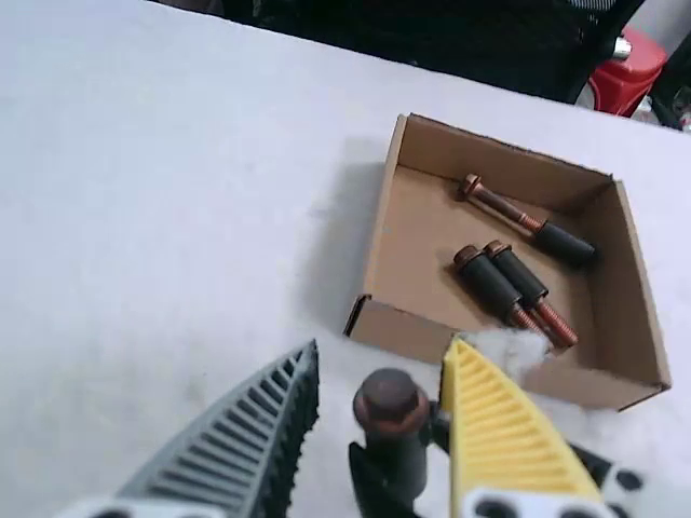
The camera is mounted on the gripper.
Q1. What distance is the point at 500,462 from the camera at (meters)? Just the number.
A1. 0.083

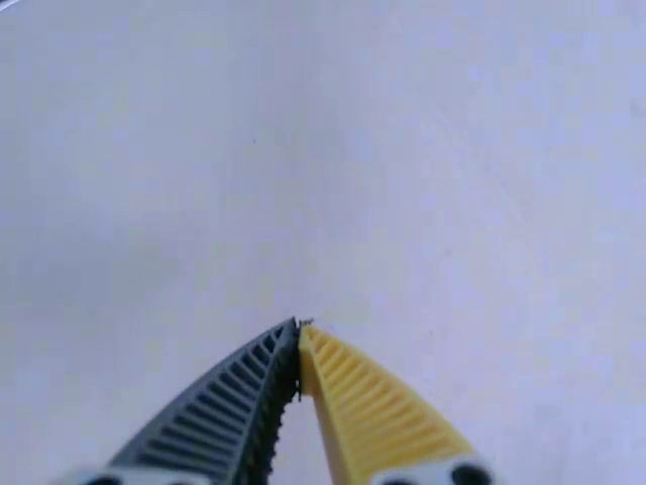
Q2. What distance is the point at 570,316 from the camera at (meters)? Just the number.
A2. 0.202

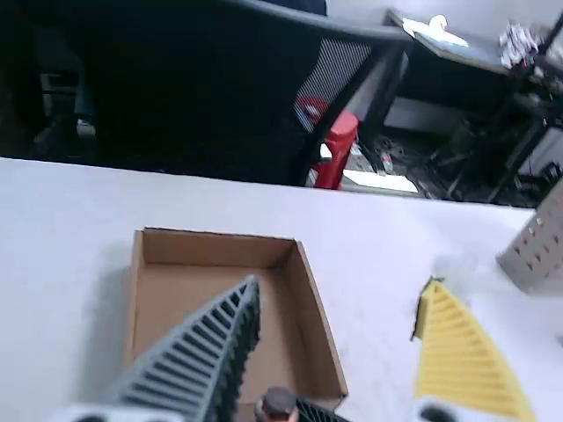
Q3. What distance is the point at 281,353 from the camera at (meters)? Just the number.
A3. 0.341

